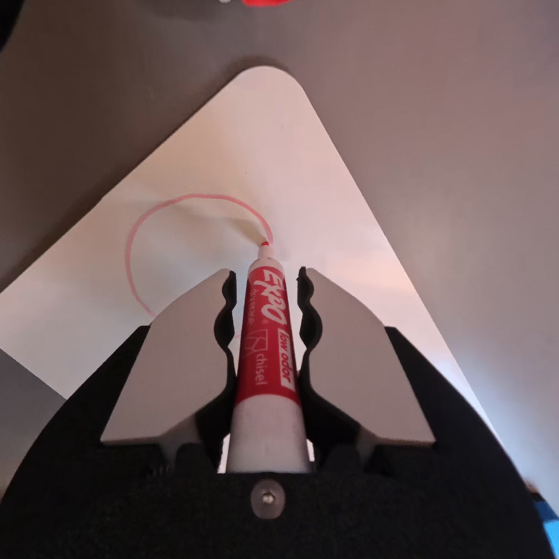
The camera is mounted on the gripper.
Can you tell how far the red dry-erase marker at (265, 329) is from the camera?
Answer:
8.9 centimeters
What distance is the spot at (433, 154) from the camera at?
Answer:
14.9 centimeters
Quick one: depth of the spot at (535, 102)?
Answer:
14.3 centimeters
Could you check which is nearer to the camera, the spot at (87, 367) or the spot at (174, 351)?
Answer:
the spot at (174, 351)
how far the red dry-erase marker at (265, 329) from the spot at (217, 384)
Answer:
2.3 centimeters
